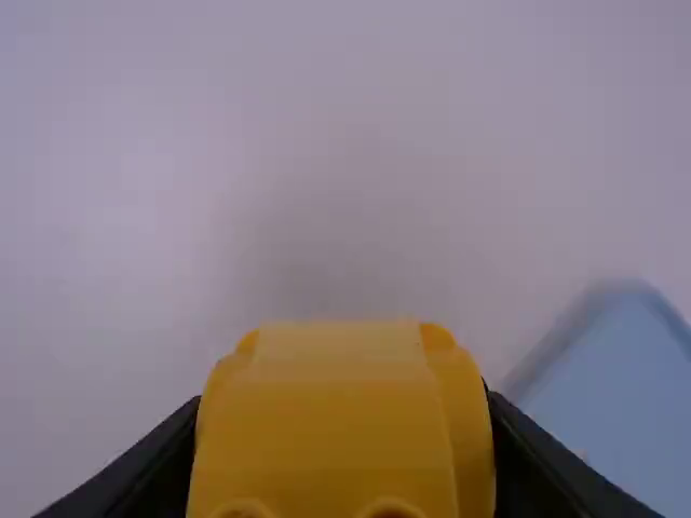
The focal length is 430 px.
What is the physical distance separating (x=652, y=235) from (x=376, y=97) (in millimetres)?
203

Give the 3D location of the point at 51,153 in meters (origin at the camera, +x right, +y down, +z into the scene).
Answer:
(-0.138, -0.051, 0.195)

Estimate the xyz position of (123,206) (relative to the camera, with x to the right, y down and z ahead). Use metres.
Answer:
(-0.108, -0.028, 0.204)

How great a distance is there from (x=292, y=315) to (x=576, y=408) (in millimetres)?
193

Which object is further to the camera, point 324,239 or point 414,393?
point 324,239

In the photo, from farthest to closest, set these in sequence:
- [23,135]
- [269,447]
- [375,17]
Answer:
[375,17] → [23,135] → [269,447]

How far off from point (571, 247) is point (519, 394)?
0.097 m

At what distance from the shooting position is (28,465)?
0.208 metres

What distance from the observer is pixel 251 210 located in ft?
0.714

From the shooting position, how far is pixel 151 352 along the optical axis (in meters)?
0.215

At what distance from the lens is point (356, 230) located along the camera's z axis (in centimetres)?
23.1

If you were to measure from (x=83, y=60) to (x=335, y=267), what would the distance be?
0.507 feet

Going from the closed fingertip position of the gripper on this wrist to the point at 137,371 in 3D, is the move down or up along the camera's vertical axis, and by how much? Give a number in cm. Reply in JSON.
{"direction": "down", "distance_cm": 2.0}

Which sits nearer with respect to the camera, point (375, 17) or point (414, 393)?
point (414, 393)

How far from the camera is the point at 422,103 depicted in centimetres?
23.1

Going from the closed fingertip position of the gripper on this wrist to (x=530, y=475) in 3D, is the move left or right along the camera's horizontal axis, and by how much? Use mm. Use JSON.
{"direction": "right", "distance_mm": 30}

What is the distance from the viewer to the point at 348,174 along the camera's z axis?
22.7 centimetres

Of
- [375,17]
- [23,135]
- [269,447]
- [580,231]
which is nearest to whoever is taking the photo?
[269,447]

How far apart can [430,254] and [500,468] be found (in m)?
0.186

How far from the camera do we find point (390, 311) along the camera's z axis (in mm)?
240

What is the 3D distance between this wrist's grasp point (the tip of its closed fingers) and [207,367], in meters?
0.148

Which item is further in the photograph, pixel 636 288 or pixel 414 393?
pixel 636 288

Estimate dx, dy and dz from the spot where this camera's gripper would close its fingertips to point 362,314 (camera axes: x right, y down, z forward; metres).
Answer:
(0.008, -0.007, 0.142)

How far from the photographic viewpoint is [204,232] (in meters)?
0.214

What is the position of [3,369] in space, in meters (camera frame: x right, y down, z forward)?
(-0.164, 0.051, 0.201)

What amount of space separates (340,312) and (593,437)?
19.2 cm

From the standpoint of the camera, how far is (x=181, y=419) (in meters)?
0.078
